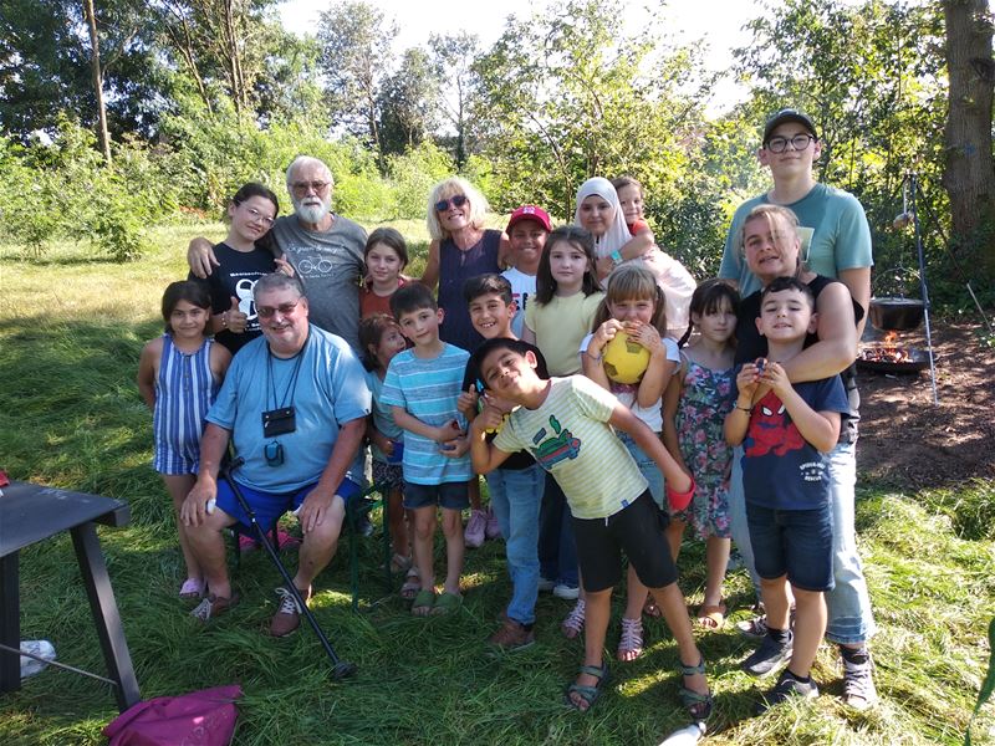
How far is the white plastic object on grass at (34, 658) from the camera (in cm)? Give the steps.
Edge pixels: (33, 640), (33, 676)
Real size ~ 16.0 cm
Apparent size = 676 - 640 = 36 px
Focal length ~ 650 px
Distance = focal length * real size / apparent size = 650 * 16.0 / 36 = 288.9 cm
